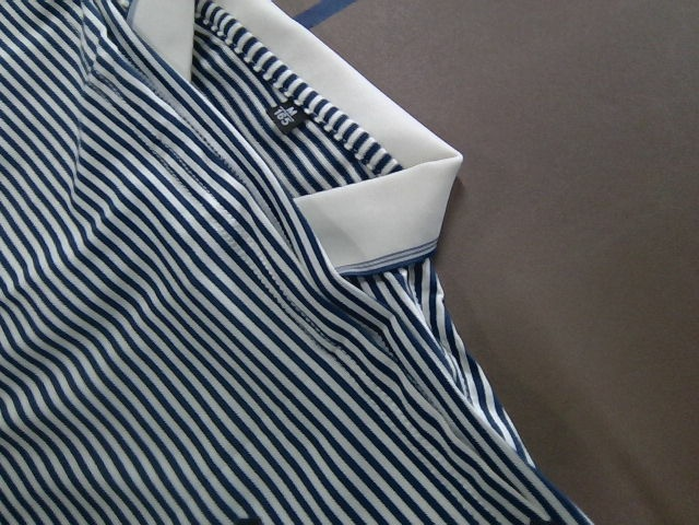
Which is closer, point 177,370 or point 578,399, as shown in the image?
point 578,399

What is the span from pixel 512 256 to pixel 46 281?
0.670 feet

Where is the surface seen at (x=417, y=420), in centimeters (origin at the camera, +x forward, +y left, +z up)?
(19.2, -2.5, -6.1)

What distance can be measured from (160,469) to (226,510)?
0.109 ft

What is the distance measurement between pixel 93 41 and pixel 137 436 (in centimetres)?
18.7

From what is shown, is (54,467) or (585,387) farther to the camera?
(54,467)

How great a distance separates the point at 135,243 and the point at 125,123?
0.190 ft

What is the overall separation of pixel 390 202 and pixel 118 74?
0.141m

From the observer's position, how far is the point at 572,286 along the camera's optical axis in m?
0.201

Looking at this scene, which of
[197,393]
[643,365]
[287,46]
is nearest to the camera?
[643,365]

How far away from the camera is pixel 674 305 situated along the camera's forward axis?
194 millimetres

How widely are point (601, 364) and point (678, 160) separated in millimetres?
89

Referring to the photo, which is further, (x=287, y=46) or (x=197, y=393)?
(x=287, y=46)

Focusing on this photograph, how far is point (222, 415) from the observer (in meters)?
0.208

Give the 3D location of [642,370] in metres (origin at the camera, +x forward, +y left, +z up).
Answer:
(0.191, -0.111, -0.042)

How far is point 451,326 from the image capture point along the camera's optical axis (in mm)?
200

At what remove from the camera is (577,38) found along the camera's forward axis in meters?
0.220

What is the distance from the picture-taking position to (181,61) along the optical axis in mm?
237

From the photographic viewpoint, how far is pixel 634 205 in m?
0.203

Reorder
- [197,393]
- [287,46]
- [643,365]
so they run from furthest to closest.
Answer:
[287,46] → [197,393] → [643,365]

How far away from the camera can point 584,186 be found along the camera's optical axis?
0.208 m

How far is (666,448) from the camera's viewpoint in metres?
0.185

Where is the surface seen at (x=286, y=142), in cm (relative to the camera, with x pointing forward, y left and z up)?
(22.9, 2.9, 5.3)
